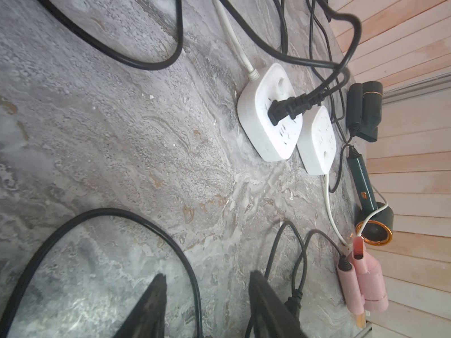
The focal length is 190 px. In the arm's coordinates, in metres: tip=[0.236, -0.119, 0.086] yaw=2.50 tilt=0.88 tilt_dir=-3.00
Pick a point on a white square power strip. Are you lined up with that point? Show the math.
White square power strip: at (274, 140)
Where the gripper would land if lowered vertically: (149, 250)
Gap right in the image: about 0.131 m
Gap up in the image: about 0.098 m
Image right, in the arm's axes = (cos(yaw), sin(yaw)) = (cos(2.50), sin(2.50)) = (-0.801, 0.598)
Image up, in the arm's axes = (-sin(yaw), cos(yaw)) = (-0.598, -0.801)
Move = gap right * image right + gap up * image up = 0.131 * (-0.801, 0.598) + 0.098 * (-0.598, -0.801) = (-0.164, 0.000) m
New position = tip + move = (0.236, -0.119) + (-0.164, 0.000) = (0.072, -0.119) m
Distance to move = sqrt((-0.164)^2 + 0.000^2) = 0.164 m
Lined up (within 0.02 m)? 0.164 >= 0.02, so no
